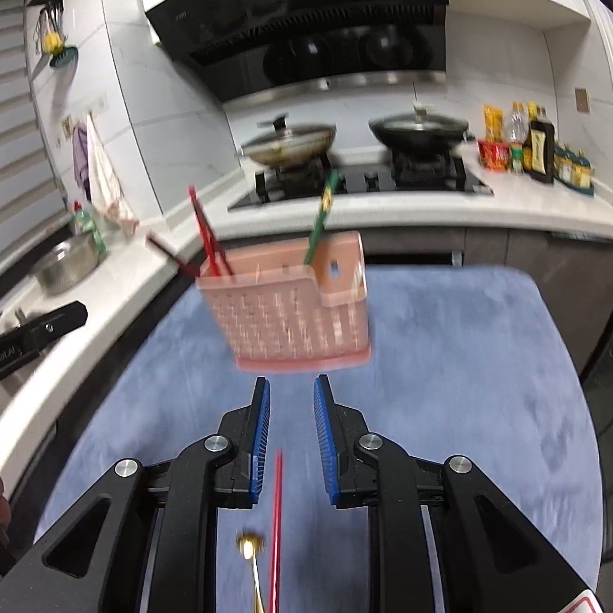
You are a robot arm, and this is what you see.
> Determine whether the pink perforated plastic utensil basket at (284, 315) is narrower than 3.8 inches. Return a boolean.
False
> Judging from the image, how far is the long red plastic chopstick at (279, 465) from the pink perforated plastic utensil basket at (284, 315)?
6.5 inches.
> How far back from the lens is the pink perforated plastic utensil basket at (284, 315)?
12.9 inches.
